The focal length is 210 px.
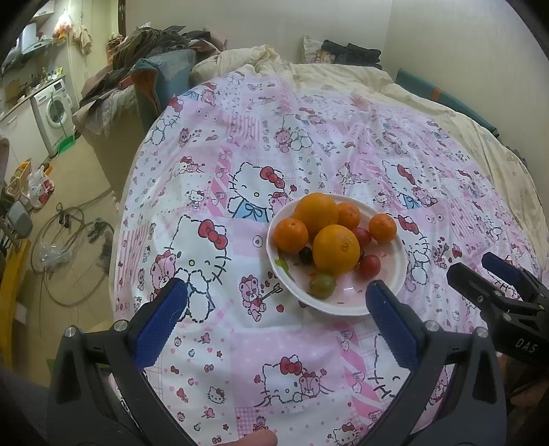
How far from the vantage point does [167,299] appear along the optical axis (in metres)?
0.085

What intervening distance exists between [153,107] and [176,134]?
0.329ft

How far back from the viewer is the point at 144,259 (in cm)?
23.3

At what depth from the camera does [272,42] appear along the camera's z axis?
44.33 inches

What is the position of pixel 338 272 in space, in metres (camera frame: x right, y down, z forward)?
(0.074, 0.061, 0.235)

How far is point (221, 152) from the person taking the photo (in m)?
0.372

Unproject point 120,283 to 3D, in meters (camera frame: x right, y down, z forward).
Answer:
(-0.234, 0.095, 0.245)

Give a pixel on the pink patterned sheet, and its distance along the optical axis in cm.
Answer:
(240, 172), 35.6 cm

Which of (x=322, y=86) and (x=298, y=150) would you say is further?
(x=322, y=86)

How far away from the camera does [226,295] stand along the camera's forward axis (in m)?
0.219

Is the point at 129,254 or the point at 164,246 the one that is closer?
the point at 164,246

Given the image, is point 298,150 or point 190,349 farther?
point 298,150

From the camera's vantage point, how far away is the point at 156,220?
0.269 meters

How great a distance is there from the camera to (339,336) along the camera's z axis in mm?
210

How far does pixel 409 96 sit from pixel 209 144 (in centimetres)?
115.1

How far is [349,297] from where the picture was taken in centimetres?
23.6

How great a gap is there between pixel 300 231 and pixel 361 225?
0.123 m

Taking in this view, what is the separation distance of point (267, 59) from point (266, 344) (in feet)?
3.595

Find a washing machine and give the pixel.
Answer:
(53, 113)

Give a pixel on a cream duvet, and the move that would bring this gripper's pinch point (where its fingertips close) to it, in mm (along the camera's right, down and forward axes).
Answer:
(343, 75), offset (416, -915, 895)
